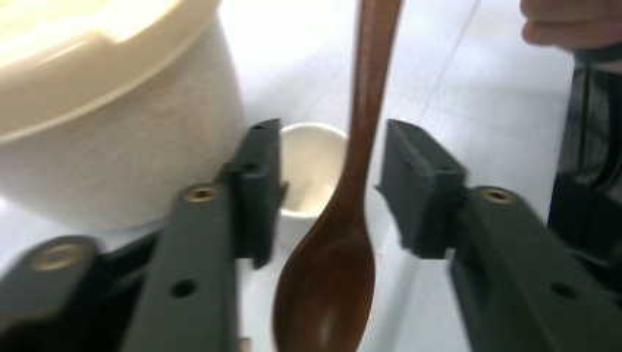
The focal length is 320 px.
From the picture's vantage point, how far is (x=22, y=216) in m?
0.25

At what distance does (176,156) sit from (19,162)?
68mm

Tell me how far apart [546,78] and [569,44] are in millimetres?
103

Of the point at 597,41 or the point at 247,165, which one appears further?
the point at 597,41

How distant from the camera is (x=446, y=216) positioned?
84 millimetres

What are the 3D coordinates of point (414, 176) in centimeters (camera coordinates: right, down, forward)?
(2.9, 0.0, 8.8)

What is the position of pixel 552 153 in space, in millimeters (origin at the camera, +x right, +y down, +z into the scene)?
(191, -18, 250)

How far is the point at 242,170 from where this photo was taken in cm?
8.5

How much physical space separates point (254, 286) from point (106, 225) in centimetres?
10.4

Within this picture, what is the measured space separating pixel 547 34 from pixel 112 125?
263mm

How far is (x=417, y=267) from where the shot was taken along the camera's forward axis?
210mm

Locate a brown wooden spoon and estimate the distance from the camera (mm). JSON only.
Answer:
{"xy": [345, 220], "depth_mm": 104}

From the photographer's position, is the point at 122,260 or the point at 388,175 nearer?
the point at 122,260

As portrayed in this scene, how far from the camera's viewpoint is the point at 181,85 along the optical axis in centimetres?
16.2

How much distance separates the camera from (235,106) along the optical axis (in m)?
0.23

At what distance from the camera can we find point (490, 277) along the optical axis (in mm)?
63

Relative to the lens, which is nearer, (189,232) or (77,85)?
(189,232)

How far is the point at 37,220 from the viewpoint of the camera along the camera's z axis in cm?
24.8

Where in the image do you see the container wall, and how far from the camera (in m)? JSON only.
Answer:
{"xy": [110, 147], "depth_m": 0.153}
